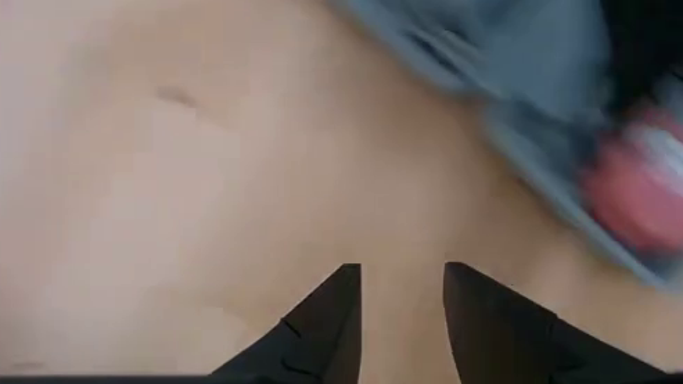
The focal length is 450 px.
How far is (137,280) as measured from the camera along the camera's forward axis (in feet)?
0.709

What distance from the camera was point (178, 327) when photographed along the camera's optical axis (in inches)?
8.45

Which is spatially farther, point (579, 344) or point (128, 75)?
point (128, 75)

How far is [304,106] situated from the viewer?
22.7cm

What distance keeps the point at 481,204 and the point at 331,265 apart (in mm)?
82

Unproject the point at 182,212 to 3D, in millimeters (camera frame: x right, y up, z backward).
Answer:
(-77, -10, -220)

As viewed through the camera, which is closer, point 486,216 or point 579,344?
point 579,344

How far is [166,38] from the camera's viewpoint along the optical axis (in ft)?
0.745

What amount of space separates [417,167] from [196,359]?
0.143 meters

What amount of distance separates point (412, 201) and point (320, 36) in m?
0.095

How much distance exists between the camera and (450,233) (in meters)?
0.223

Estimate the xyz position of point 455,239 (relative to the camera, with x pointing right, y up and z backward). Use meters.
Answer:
(0.057, -0.024, -0.223)

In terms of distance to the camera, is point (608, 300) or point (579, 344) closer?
point (579, 344)

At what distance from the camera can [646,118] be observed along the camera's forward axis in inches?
8.51

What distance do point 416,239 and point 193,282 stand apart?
4.34 inches

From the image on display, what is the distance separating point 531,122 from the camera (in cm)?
22.4

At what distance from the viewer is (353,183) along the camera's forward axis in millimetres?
224

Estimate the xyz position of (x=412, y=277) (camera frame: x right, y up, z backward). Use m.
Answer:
(0.035, -0.043, -0.221)

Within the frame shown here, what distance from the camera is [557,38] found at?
223 mm

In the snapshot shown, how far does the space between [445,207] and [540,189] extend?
0.168ft

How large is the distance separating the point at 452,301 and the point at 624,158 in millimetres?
168
